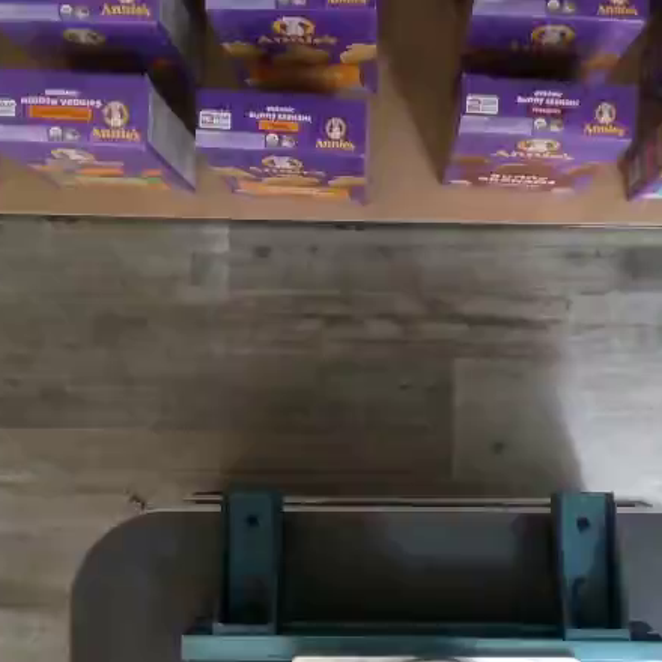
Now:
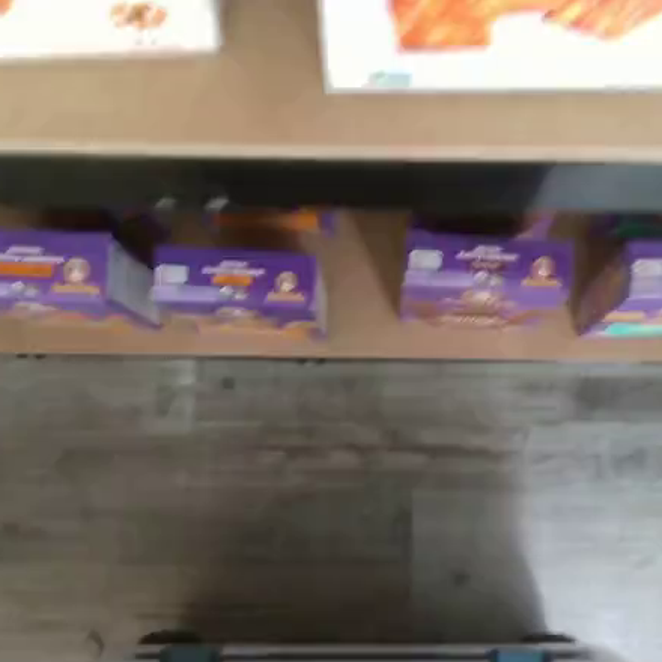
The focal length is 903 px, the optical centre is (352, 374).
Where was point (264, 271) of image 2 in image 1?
[310, 118]
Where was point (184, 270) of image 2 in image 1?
[228, 115]
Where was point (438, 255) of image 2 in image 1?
[496, 100]
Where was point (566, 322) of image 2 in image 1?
[616, 184]
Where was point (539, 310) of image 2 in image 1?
[595, 166]
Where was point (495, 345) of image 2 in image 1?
[543, 207]
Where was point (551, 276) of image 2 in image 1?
[613, 123]
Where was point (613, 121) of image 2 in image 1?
out of view
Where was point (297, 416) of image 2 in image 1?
[334, 284]
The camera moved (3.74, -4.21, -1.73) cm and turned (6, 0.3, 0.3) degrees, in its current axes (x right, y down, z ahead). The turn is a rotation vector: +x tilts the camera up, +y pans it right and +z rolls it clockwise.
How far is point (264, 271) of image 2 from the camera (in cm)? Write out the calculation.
Same point in image 1: (310, 118)
Lens distortion: small
Corrected for the turn = (310, 118) rotated by (-6, -0.3, -0.3) degrees = (305, 218)
Parallax in y = 218 - 271 = -53 px
Pixels from centre = 218 - 374 = -156 px
Depth = (focal length × move down - pixels from centre × move ahead) / parallax = (903 × (-4.21) - (-156) × (-1.73)) / (-53) = (-3801.63 - 269.88) / (-53) = -4071.51 / (-53) = 76.8 cm
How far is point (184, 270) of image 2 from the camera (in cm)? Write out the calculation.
Same point in image 1: (228, 115)
Lens distortion: small
Corrected for the turn = (228, 115) rotated by (-6, -0.3, -0.3) degrees = (225, 215)
Parallax in y = 215 - 270 = -55 px
Pixels from centre = 215 - 374 = -159 px
Depth = (focal length × move down - pixels from centre × move ahead) / parallax = (903 × (-4.21) - (-159) × (-1.73)) / (-55) = (-3801.63 - 275.07) / (-55) = -4076.7 / (-55) = 74.1 cm
